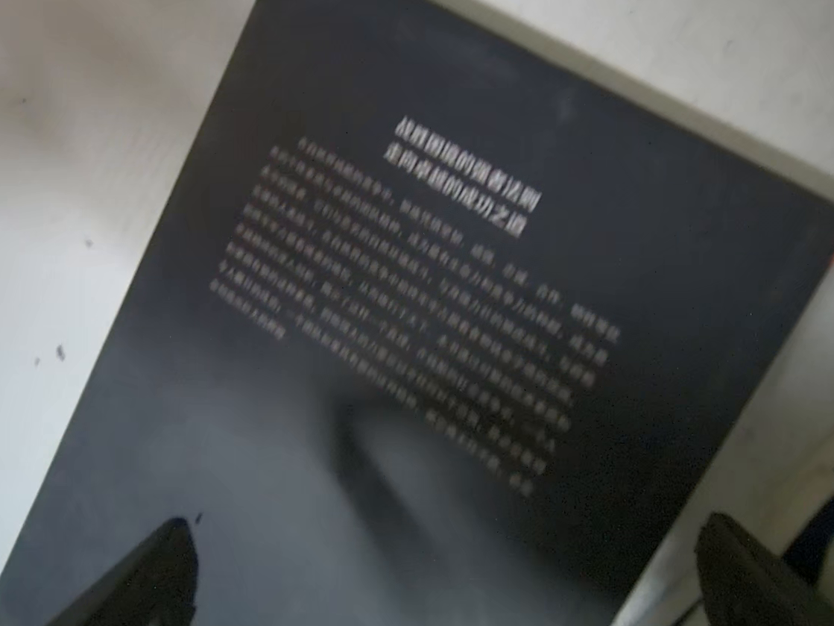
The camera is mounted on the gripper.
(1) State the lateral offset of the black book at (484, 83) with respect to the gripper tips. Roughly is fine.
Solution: Right 1 cm.
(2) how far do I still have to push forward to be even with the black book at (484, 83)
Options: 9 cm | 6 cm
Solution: 6 cm
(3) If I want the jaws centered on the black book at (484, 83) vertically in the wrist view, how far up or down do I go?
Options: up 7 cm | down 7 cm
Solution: up 7 cm
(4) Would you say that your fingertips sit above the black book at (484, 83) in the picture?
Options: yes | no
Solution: no
